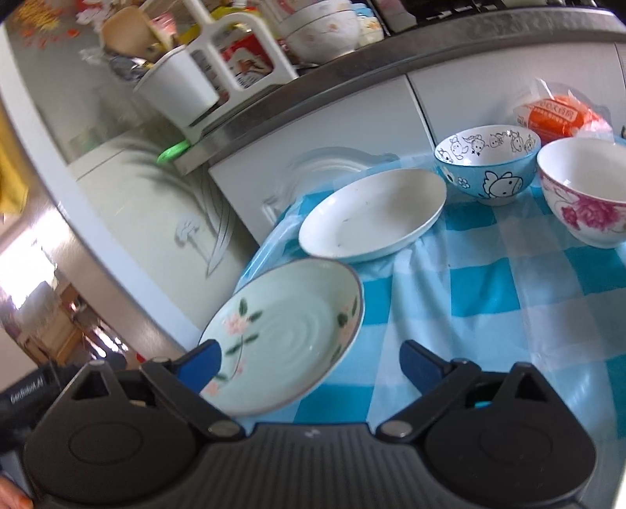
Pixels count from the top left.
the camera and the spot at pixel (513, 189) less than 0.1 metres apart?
nope
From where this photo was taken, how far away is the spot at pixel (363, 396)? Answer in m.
0.177
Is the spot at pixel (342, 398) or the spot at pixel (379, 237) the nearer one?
spot at pixel (342, 398)
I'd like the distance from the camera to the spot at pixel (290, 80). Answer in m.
0.353
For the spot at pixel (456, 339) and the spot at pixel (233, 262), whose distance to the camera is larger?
spot at pixel (233, 262)
